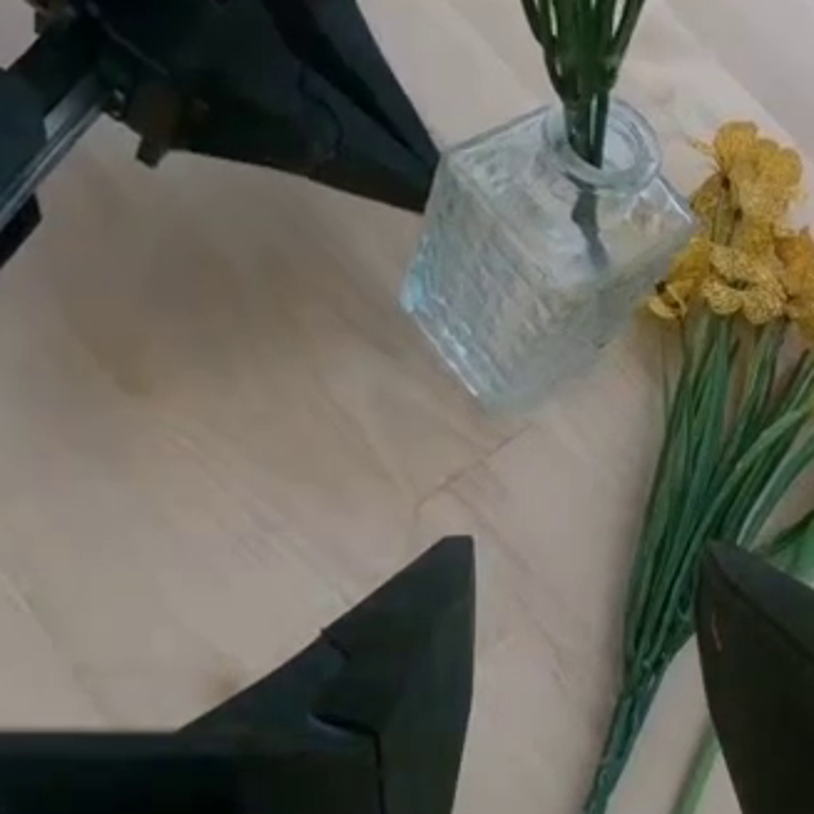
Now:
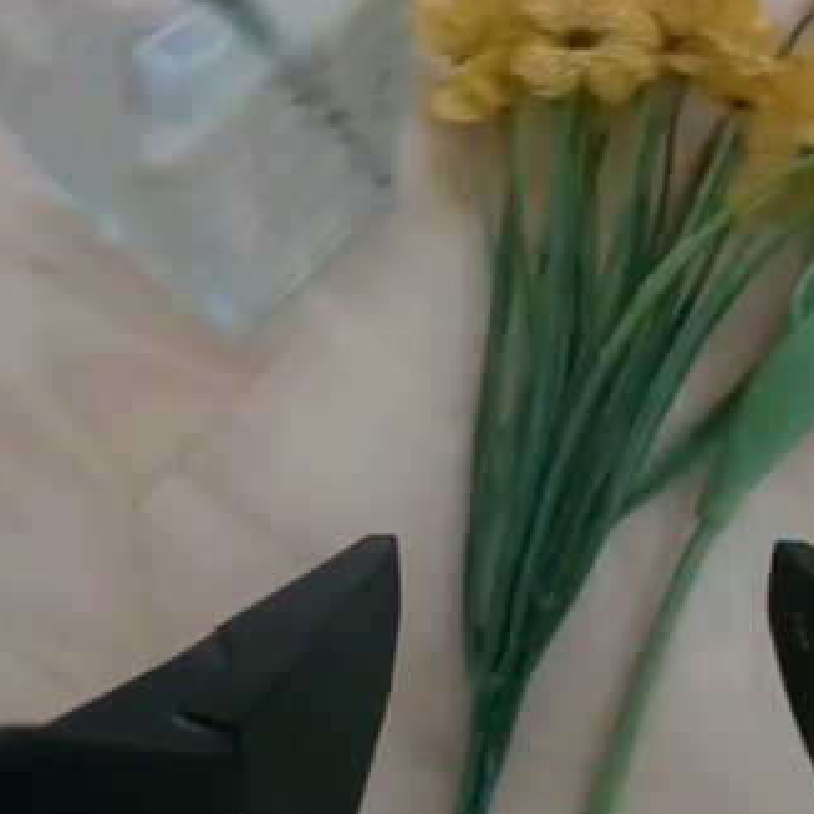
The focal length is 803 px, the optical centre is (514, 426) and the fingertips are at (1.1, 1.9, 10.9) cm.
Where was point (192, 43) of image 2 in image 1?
[573, 246]
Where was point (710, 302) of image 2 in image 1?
[794, 460]
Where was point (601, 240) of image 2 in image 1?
[729, 407]
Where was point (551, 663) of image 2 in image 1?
[680, 663]
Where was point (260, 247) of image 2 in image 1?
[528, 366]
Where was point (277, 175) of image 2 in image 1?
[564, 330]
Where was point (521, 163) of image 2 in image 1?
[696, 346]
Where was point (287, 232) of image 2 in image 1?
[543, 361]
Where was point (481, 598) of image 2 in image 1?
[636, 611]
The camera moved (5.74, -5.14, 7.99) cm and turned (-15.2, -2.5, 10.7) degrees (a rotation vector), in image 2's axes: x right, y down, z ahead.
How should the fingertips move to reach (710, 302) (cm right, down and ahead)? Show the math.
Match in image 1: (794, 460)
Lens distortion: small
With the camera's turn undone = (794, 460) rotated by (15.2, 2.5, -10.7) degrees = (825, 184)
Parallax in y = 184 - 302 = -118 px
Pixels from centre = 184 - 426 = -242 px
Depth = (focal length * move down - pixels from centre * move ahead) / parallax = (803 * (-5.14) - (-242) * 7.99) / (-118) = (-4127.42 - (-1933.58)) / (-118) = -2193.84 / (-118) = 18.6 cm
Right of the camera = (x - centre x) * depth / focal length = (710 - 514) * 18.6 / 803 = 4.5 cm
Down from the camera = (y - centre y) * depth / focal length = (302 - 426) * 18.6 / 803 = -2.9 cm
Offset = (right, down, depth) - fingertips = (4.5, -2.9, 18.6) - (1.1, 1.9, 10.9) = (3.4, -4.8, 7.7) cm
Between the fingers? no
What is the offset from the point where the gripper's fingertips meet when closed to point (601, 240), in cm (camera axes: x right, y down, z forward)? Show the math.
Match in image 1: (729, 407)
Lens distortion: small
With the camera's turn undone = (729, 407) rotated by (15.2, 2.5, -10.7) degrees = (750, 140)
Parallax in x = 750 - 601 = 149 px
Pixels from centre = 750 - 514 = 236 px
Depth = (focal length * move right - pixels from centre * move ahead) / parallax = (803 * 5.74 - 236 * 7.99) / 149 = (4609.22 - 1885.64) / 149 = 2723.58 / 149 = 18.3 cm
Right of the camera = (x - centre x) * depth / focal length = (601 - 514) * 18.3 / 803 = 2.0 cm
Down from the camera = (y - centre y) * depth / focal length = (240 - 426) * 18.3 / 803 = -4.2 cm
Offset = (right, down, depth) - fingertips = (2.0, -4.2, 18.3) - (1.1, 1.9, 10.9) = (0.9, -6.1, 7.4) cm
Between the fingers? no
